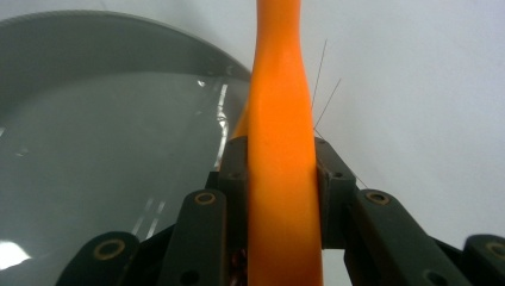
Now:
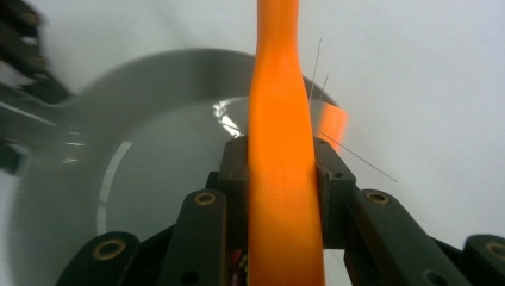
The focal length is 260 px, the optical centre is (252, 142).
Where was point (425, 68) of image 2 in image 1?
[371, 53]
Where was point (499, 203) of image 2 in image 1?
[415, 203]
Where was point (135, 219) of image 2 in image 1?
[28, 207]
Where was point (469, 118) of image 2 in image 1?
[406, 112]
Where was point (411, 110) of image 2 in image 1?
[348, 99]
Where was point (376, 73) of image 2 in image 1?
[318, 54]
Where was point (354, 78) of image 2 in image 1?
hidden
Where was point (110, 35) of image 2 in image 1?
out of view
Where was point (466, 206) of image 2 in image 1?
hidden
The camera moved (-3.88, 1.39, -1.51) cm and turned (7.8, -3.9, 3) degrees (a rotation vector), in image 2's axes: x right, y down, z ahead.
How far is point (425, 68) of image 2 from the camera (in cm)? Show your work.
Match in image 1: (371, 53)
Lens distortion: small
With the camera's turn undone = (371, 53) rotated by (-7.8, 3.9, -3) degrees = (384, 82)
Shift in x = 384 − 425 = -41 px
Pixels from centre = 384 − 252 = 132 px
Depth = (focal length × move right − pixels from centre × move ahead) / shift = (260 × (-3.88) − 132 × (-1.51)) / (-41) = (-1008.8 − (-199.32)) / (-41) = -809.48 / (-41) = 19.7 cm
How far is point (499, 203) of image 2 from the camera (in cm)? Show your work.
Match in image 1: (415, 203)
Lens distortion: small
With the camera's turn undone = (415, 203) rotated by (-7.8, 3.9, -3) degrees = (453, 236)
Shift in x = 453 − 499 = -46 px
Pixels from centre = 453 − 252 = 201 px
Depth = (focal length × move right − pixels from centre × move ahead) / shift = (260 × (-3.88) − 201 × (-1.51)) / (-46) = (-1008.8 − (-303.51)) / (-46) = -705.29 / (-46) = 15.3 cm
